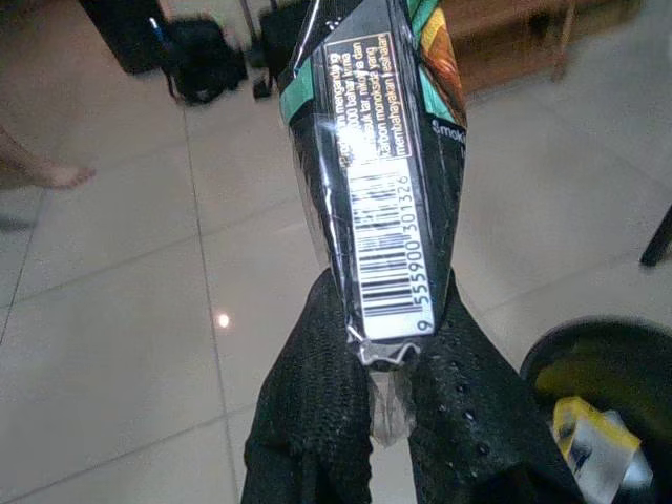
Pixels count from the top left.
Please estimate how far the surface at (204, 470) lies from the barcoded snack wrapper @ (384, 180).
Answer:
85.1 centimetres
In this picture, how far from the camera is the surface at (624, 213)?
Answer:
96.4 centimetres
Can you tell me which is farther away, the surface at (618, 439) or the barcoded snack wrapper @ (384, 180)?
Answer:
The surface at (618, 439)
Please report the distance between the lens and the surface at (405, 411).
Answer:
7.1 centimetres
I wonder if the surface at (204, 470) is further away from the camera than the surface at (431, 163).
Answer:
Yes
